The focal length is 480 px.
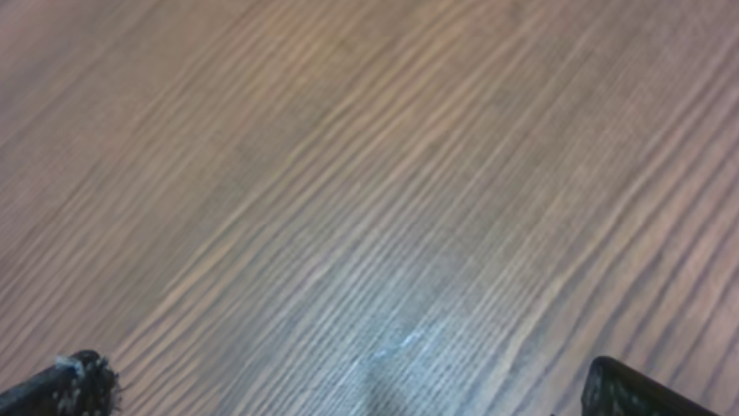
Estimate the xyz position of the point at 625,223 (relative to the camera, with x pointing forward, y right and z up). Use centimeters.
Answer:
(23.1, 12.3, -0.7)

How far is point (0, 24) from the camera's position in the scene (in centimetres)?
43.5

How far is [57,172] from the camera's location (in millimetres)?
336

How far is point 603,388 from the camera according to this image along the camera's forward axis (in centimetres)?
8.9

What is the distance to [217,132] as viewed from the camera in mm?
316

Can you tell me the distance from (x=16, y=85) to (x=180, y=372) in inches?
12.14

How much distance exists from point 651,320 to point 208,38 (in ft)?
1.108

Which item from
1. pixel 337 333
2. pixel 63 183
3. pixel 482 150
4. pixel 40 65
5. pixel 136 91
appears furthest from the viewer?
pixel 40 65

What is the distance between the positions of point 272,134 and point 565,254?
18.6cm

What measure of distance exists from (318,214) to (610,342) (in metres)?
0.159

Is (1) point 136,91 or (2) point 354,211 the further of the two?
(1) point 136,91

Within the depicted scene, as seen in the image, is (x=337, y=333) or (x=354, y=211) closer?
(x=337, y=333)

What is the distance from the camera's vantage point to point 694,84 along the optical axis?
0.252m

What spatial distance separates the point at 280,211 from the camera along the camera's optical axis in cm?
27.9

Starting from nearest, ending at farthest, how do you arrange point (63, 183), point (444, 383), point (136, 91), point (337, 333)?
point (444, 383) < point (337, 333) < point (63, 183) < point (136, 91)

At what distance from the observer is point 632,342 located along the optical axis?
0.210 metres

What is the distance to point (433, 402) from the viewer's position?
218 millimetres

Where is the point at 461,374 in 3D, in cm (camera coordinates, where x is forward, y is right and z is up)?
(22.0, 4.2, -7.7)

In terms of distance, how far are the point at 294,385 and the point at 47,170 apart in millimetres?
252

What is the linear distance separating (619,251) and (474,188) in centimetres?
7.5

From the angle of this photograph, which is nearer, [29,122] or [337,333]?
[337,333]

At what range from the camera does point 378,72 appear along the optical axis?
12.00 inches

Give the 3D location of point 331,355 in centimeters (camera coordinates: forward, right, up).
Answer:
(23.8, -1.9, -7.4)
